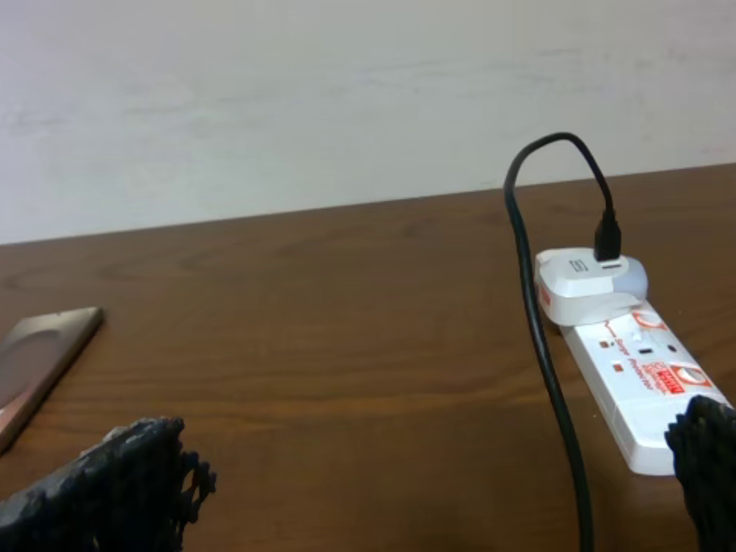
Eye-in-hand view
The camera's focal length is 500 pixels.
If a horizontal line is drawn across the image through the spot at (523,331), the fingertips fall below it.
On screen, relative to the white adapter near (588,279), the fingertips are lower.
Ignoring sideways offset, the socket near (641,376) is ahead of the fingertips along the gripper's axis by 0.17 metres.
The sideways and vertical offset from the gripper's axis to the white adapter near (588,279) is 0.11 metres right and 0.07 metres down.
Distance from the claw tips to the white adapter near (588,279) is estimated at 0.26 metres.
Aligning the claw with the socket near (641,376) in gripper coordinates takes 0.13 metres right and 0.11 metres down.
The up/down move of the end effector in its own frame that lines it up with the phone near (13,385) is 0.16 metres down.
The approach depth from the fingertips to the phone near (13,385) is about 0.23 metres.
